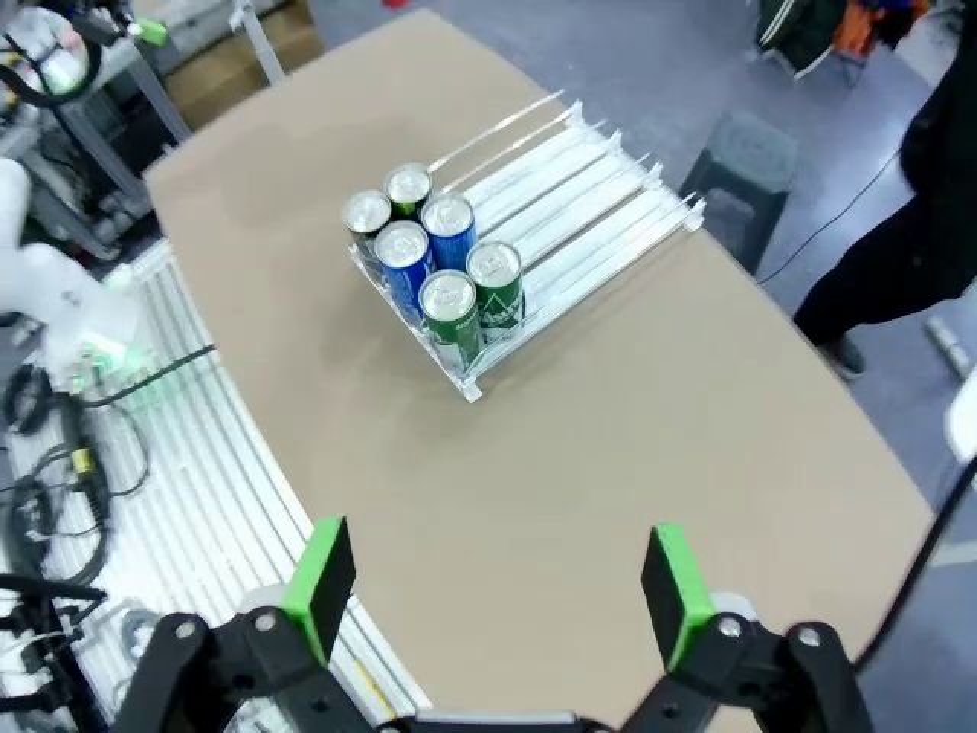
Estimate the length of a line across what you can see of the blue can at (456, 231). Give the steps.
True span ≈ 4.5 cm
Edges: (429, 234), (475, 230)
Apparent span = √((475 - 429)² + (234 - 230)²) = 46 px
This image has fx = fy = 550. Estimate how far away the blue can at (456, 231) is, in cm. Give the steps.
Depth = focal length · true span / apparent span = 550 · 4.5 / 46 = 53.8 cm
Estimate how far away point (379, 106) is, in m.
0.764
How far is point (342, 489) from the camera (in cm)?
57.9
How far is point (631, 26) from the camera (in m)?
2.043
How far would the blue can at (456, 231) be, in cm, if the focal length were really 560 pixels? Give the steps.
Depth = focal length · true span / apparent span = 560 · 4.5 / 46 = 54.8 cm
